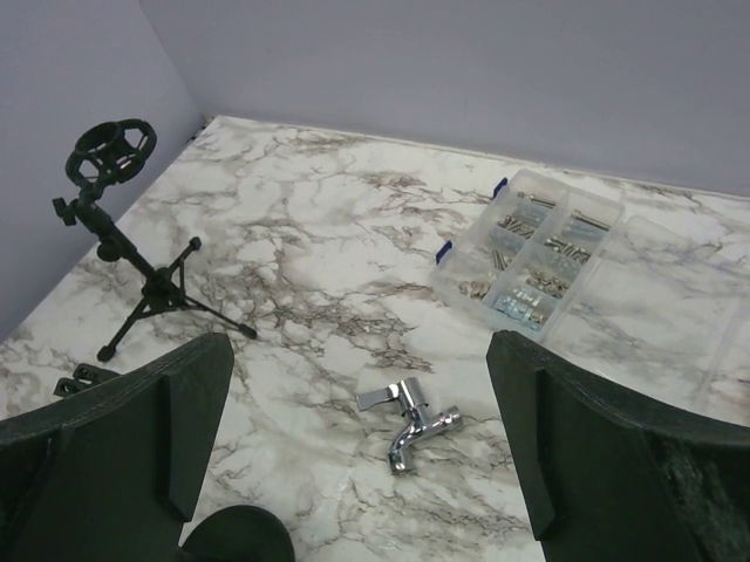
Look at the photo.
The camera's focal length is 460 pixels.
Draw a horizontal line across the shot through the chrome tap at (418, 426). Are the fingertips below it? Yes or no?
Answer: No
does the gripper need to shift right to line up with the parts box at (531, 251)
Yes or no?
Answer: Yes
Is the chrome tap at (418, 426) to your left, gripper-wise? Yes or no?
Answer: No
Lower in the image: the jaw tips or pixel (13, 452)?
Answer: Pixel (13, 452)
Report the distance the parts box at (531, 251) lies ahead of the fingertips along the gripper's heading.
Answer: 11.0 inches
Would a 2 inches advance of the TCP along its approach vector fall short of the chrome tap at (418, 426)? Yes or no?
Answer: Yes
